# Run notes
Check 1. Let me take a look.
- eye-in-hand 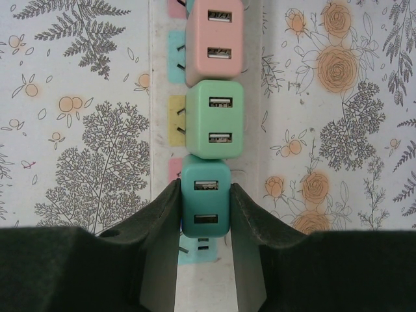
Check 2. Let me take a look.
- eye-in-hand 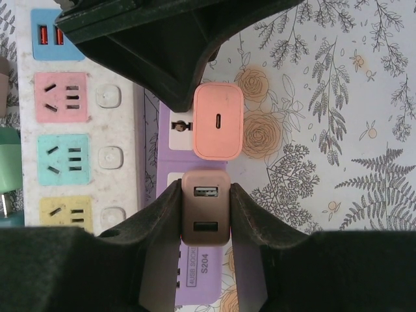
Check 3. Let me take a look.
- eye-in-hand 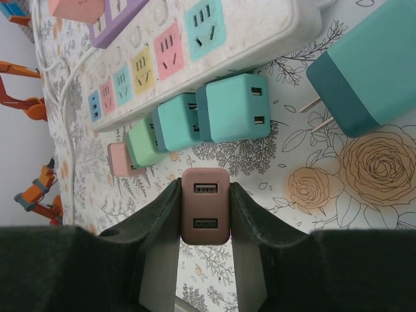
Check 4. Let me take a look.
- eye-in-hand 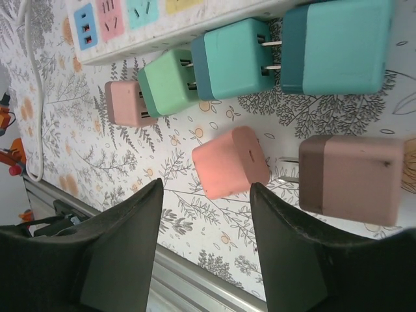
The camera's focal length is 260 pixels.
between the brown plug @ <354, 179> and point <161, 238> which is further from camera point <161, 238>
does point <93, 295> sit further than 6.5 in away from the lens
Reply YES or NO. NO
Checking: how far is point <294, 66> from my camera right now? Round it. 5 in
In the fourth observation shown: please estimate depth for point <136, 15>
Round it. 7 in
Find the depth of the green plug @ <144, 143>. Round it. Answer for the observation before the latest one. 10 in
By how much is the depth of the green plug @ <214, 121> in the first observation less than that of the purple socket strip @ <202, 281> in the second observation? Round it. 2 in
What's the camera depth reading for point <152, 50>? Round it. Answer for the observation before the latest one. 8 in
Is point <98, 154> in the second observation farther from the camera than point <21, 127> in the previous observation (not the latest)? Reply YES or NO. NO
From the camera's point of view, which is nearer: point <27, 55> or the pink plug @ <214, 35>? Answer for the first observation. the pink plug @ <214, 35>
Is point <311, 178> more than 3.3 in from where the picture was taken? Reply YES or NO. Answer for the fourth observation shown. YES
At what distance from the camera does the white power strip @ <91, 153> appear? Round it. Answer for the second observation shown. 7 in
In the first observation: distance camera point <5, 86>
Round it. 7 in
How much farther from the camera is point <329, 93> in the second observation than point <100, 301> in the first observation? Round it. 7 in
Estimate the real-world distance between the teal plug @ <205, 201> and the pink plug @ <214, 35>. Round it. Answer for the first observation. 3 in
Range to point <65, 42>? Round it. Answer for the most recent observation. 13 in
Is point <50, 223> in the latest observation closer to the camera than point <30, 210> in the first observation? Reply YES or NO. NO
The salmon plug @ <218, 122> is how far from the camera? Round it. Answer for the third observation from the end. 5 in
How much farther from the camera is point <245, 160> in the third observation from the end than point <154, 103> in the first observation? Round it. 2 in
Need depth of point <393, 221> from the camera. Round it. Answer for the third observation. 5 in
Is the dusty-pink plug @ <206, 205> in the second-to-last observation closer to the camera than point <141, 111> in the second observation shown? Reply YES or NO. YES
